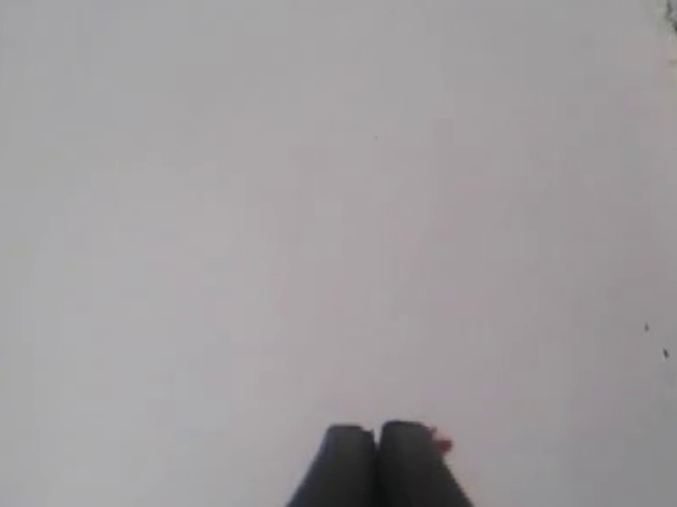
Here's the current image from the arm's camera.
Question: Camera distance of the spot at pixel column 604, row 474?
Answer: 11.4 inches.

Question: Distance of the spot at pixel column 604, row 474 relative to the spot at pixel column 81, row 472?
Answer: 7.0 inches.

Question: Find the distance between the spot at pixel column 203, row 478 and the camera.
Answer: 11.7 inches.

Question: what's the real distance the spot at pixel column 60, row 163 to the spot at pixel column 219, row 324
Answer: 3.4 inches.

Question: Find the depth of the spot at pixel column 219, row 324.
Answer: 12.1 inches.

